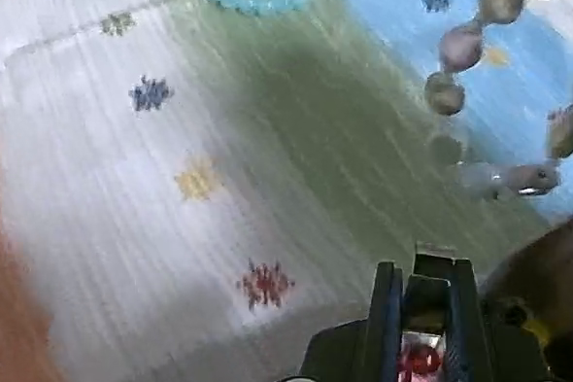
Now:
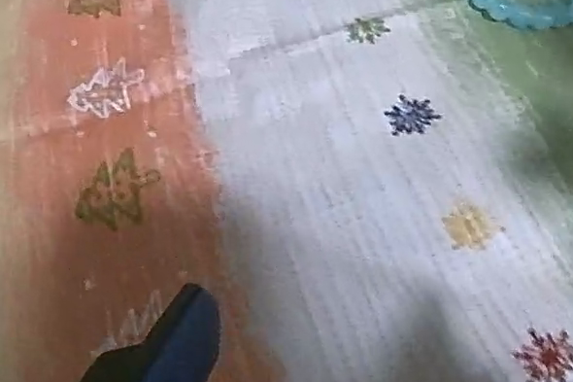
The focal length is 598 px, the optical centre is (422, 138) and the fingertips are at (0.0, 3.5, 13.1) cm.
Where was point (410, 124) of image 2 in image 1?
[149, 102]
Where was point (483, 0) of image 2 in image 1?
out of view
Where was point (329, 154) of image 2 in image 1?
[83, 131]
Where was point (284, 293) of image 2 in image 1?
[49, 248]
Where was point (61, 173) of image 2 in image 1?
out of view
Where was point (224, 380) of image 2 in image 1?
[8, 326]
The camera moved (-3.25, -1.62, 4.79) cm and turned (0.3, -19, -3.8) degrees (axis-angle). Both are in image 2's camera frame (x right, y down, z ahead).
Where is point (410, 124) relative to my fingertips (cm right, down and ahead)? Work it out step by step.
Same point in image 1: (149, 102)
Lens distortion: too large to triangulate
Depth ≈ 25.7 cm
Right of the camera = (x - centre x) * depth / focal length = (410 - 422) * 25.7 / 598 = -0.5 cm
Down from the camera = (y - centre y) * depth / focal length = (124 - 138) * 25.7 / 598 = -0.6 cm
From the fingertips = (right, down, depth) - fingertips = (-0.5, -0.6, 25.7) - (0.0, 3.5, 13.1) = (-0.5, -4.1, 12.6) cm
Between the fingers? no
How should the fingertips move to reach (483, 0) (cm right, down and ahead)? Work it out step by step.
Same point in image 1: out of view, so can't triangulate
Depth ≈ 30.8 cm
Right of the camera = (x - centre x) * depth / focal length = (483 - 422) * 30.8 / 598 = 3.1 cm
Down from the camera = (y - centre y) * depth / focal length = (0 - 138) * 30.8 / 598 = -7.1 cm
From the fingertips = (right, down, depth) - fingertips = (3.1, -7.1, 30.8) - (0.0, 3.5, 13.1) = (3.1, -10.6, 17.7) cm
Between the fingers? no
